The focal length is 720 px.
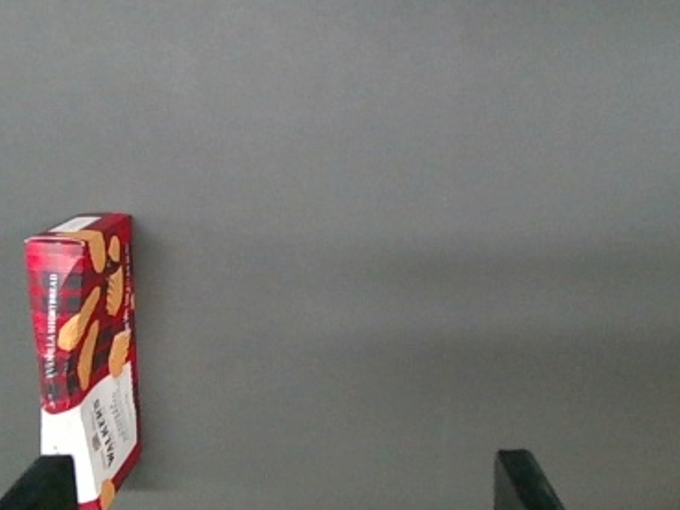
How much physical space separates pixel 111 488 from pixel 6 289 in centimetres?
17.2

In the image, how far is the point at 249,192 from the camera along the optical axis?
540 mm

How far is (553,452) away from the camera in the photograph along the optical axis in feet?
2.009

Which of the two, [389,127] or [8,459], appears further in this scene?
[8,459]

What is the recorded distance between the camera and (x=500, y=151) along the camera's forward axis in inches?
21.16

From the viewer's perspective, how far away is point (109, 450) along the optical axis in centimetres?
52.0

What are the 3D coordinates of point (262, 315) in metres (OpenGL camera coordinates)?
(-0.061, -0.047, -0.561)

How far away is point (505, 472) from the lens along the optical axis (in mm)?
133

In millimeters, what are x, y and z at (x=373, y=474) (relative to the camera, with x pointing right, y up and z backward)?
(27, -178, -590)

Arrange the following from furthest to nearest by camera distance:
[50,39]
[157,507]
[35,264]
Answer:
[157,507], [50,39], [35,264]

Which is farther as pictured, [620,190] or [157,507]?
[157,507]

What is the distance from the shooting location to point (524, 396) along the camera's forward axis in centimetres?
57.8

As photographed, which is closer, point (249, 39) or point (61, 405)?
point (61, 405)

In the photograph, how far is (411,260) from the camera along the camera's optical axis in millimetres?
553

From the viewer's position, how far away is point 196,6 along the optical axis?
51.2 centimetres

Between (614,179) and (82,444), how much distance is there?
43.8 centimetres

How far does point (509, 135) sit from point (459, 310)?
0.140 meters

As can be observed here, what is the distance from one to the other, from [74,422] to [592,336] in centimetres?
39.0

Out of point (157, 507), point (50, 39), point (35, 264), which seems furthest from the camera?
point (157, 507)

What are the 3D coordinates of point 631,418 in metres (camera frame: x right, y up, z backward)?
(0.235, -0.132, -0.583)

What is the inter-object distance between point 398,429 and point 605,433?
0.551ft

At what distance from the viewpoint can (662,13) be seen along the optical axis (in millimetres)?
521

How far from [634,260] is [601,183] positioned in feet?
0.221
